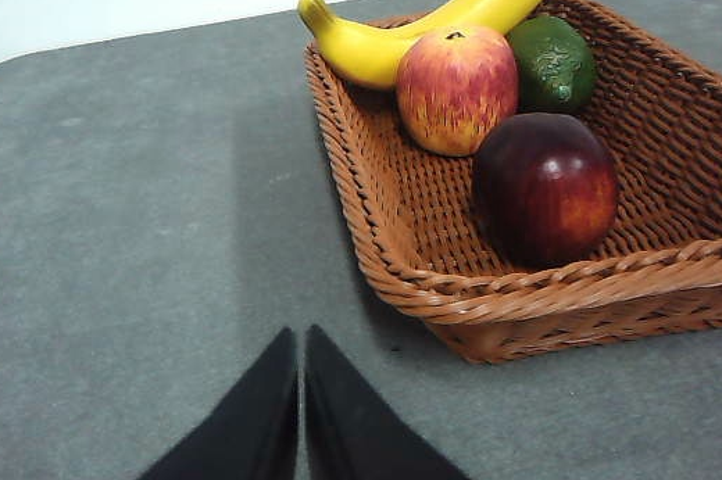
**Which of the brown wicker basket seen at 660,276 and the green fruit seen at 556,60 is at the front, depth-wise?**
brown wicker basket

